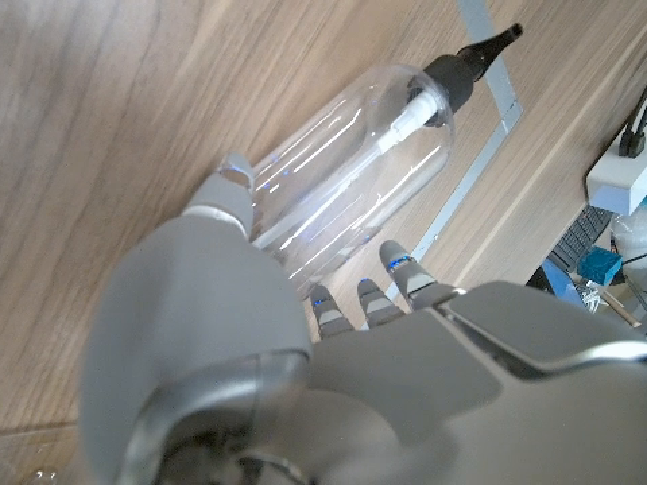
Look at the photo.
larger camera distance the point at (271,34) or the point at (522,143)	The point at (522,143).
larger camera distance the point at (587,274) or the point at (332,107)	The point at (587,274).
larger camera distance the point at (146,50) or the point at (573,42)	The point at (573,42).
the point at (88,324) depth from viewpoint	6.2 inches.
